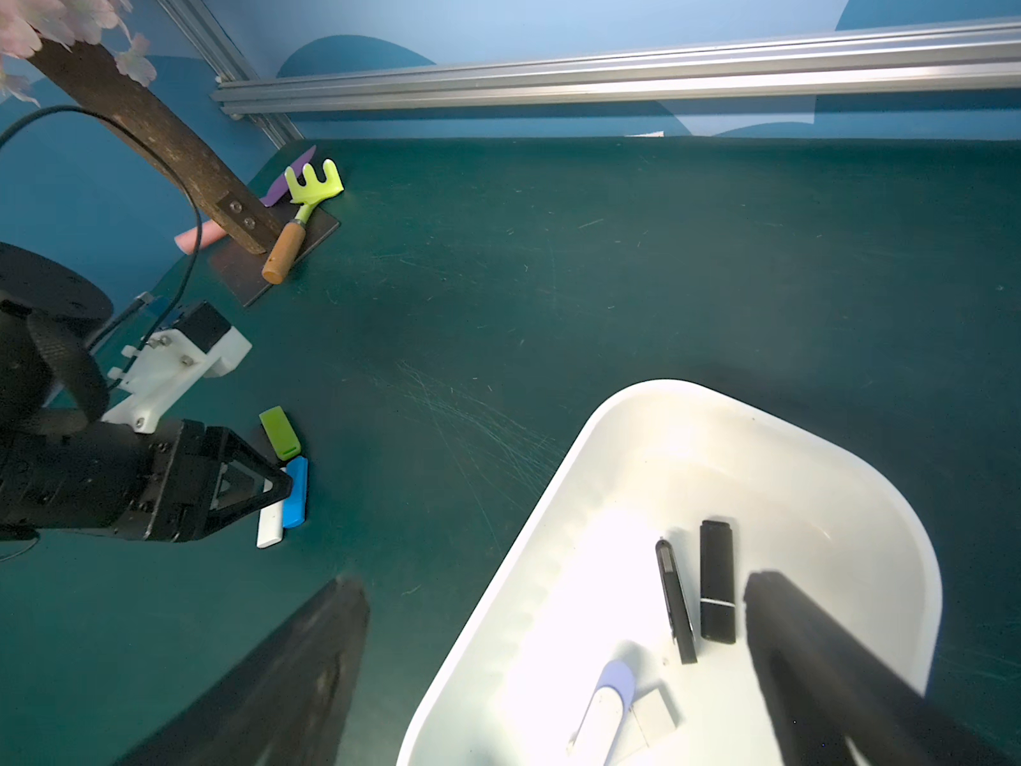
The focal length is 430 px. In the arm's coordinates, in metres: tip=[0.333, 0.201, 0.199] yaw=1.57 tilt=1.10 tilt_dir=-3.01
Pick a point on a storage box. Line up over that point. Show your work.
Storage box: at (762, 450)
Going straight down, the gripper lands at: (627, 664)
Offset right in the image ≈ 0.088 m
Offset up in the image ≈ 0.091 m
Image right, in the arm's axes = (cos(yaw), sin(yaw)) = (cos(1.57), sin(1.57)) = (0.001, 1.000)
Image up, in the arm's axes = (-sin(yaw), cos(yaw)) = (-1.000, 0.001)
Move = offset right × image right + offset up × image up = 0.088 × (0.001, 1.000) + 0.091 × (-1.000, 0.001) = (-0.091, 0.088) m
New position = tip + move = (0.333, 0.201) + (-0.091, 0.088) = (0.242, 0.289) m
Length of the move = √((-0.091)² + 0.088²) = 0.127 m
Already lined up (within 0.02 m)? 0.127 ≥ 0.02, so no
